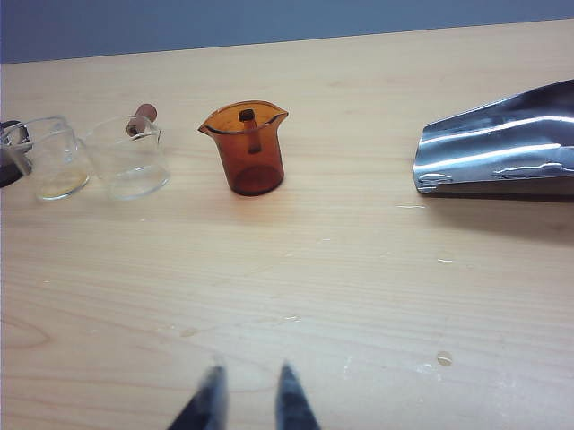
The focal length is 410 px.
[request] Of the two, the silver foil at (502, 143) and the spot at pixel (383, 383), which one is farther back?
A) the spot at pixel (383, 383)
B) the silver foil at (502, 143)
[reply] B
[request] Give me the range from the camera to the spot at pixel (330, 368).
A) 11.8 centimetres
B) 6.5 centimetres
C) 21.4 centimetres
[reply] C
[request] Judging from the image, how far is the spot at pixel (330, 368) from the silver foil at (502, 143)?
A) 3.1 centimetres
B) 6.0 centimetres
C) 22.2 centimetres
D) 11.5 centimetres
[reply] C
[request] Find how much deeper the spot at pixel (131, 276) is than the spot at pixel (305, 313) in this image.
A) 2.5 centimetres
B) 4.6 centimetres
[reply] B
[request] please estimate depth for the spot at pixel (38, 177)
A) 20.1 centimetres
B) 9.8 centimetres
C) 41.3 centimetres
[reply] C
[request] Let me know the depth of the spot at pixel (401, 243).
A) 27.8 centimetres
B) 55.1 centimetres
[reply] A
